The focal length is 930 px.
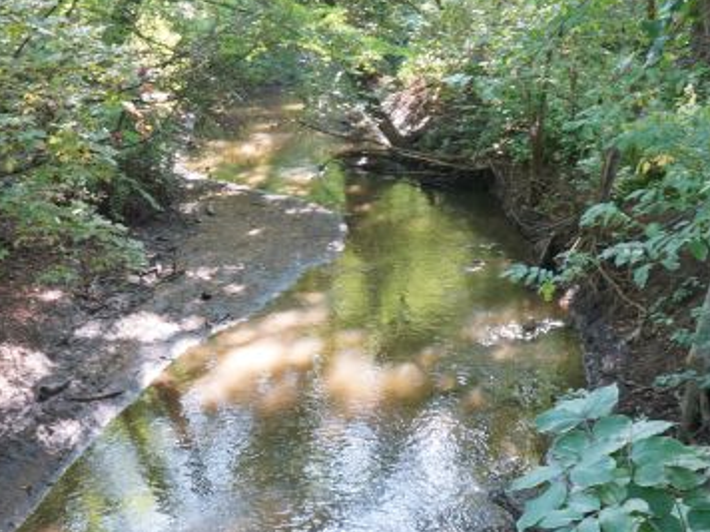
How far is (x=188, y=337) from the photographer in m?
10.0

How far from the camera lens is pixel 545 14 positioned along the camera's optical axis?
7057 millimetres

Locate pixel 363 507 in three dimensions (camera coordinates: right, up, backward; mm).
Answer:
(69, -1816, -7014)

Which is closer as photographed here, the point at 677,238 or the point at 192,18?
the point at 677,238

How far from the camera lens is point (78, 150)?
638cm

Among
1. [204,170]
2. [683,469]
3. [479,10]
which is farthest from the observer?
[204,170]

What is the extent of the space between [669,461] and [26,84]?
5.25 meters

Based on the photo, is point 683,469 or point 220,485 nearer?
point 683,469

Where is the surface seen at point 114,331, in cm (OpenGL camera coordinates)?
(-253, -69, -981)

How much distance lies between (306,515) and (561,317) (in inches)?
183

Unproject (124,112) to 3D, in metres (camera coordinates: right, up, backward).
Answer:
(-2.55, 1.70, -10.25)

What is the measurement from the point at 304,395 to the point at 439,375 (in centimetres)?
136

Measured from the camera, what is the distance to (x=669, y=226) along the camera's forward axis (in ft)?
29.1

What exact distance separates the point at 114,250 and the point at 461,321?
14.3 feet

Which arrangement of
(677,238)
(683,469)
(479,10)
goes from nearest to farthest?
1. (683,469)
2. (677,238)
3. (479,10)

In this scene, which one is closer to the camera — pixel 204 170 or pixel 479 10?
pixel 479 10

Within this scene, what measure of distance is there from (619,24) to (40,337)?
612 centimetres

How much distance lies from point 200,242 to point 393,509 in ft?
21.4

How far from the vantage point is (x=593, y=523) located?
168 centimetres

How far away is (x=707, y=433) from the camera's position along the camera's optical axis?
21.8ft

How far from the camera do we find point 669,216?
922 centimetres

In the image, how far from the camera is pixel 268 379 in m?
9.18

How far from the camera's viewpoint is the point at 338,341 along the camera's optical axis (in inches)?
393
